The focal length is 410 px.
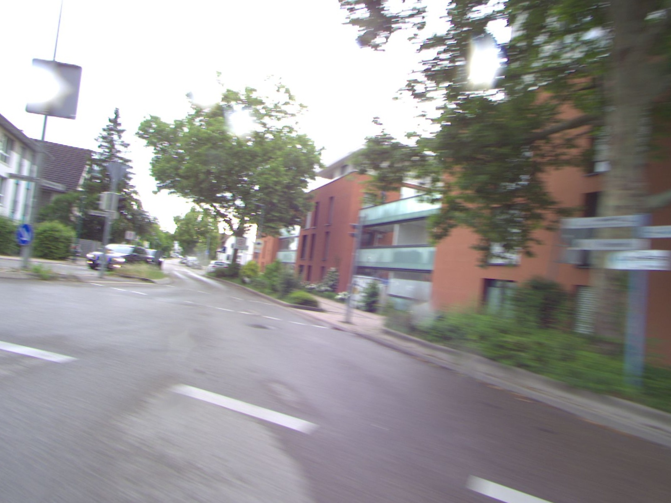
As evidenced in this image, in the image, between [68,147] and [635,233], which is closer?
[635,233]

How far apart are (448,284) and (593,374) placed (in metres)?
13.7

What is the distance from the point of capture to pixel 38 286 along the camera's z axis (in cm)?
1015

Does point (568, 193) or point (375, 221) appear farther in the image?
point (375, 221)

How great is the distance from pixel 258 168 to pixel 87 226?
2415 centimetres

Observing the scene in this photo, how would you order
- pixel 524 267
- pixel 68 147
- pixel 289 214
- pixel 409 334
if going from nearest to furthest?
pixel 409 334 < pixel 524 267 < pixel 289 214 < pixel 68 147

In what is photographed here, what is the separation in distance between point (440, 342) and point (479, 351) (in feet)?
3.38

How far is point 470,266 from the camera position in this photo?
59.1 feet

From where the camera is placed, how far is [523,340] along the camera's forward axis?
6839 mm

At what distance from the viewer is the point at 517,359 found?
22.1ft

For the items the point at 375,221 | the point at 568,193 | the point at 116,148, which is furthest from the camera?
the point at 116,148

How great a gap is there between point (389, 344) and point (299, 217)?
83.6 ft

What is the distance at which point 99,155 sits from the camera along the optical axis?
44.1m

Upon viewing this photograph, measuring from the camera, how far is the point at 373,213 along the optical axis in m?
29.1

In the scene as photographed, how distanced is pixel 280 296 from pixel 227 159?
14.8 metres

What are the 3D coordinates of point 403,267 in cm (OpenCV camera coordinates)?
(399, 91, 2461)

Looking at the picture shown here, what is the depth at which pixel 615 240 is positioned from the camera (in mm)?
6349

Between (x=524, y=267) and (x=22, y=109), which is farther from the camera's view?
(x=524, y=267)

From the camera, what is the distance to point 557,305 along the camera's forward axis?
7225 millimetres

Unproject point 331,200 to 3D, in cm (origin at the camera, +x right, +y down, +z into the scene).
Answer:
(-32, -417, 3551)

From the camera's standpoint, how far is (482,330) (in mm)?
7440

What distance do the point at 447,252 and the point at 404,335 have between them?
1142 centimetres

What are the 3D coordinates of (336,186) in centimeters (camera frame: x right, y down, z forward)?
(5, -515, 3442)
